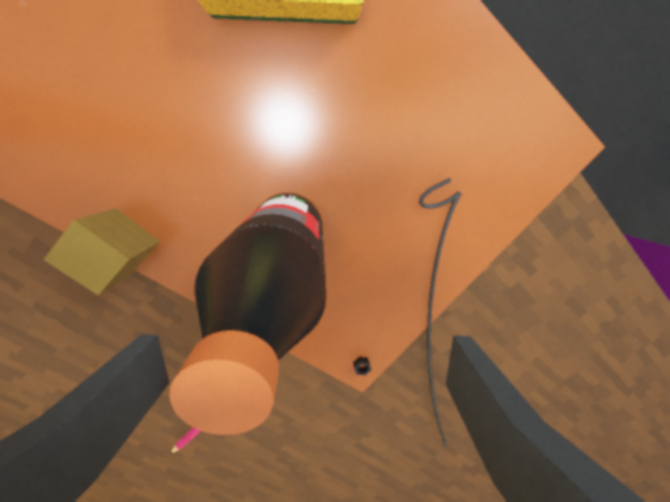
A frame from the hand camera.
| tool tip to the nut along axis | 20 centimeters |
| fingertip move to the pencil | 18 centimeters left; 28 centimeters down; 18 centimeters forward |
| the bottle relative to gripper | 2 centimeters left; 1 centimeter up; 2 centimeters forward |
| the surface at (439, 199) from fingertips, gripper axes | 11 centimeters right; 2 centimeters up; 20 centimeters forward |
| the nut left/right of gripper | right |
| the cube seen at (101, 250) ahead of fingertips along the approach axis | 13 centimeters |
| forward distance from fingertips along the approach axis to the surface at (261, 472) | 20 centimeters |
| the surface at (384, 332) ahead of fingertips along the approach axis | 20 centimeters |
